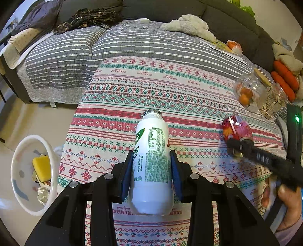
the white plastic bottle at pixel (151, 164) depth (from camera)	9.2cm
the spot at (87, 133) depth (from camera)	19.5cm
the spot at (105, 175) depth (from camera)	7.8cm
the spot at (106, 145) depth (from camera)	19.0cm
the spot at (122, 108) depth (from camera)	23.5cm
